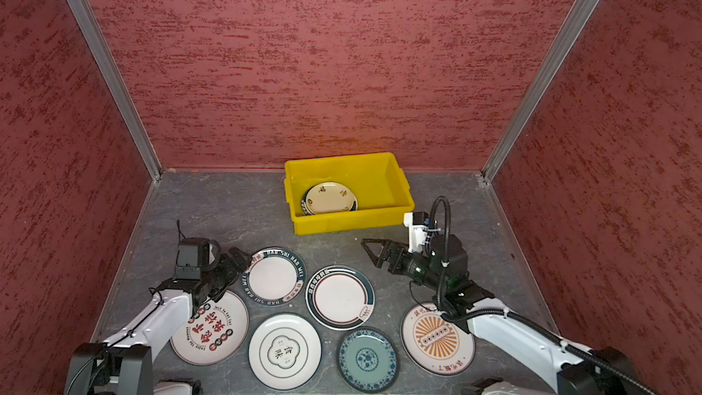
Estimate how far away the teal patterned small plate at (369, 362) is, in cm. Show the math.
Real span ≈ 15.0 cm
Edges: (347, 384), (391, 339)
Apparent span = √((391 - 347)² + (384 - 339)²) = 63 px
Focal length ≈ 350 px
Depth = focal length × real span / apparent span = 350 × 15.0 / 63 = 83.3 cm
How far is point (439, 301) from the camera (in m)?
0.65
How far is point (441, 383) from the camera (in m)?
0.81
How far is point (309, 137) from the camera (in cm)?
116.8
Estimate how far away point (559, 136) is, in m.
0.95
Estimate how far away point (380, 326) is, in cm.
89.5
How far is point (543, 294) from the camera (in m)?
1.00
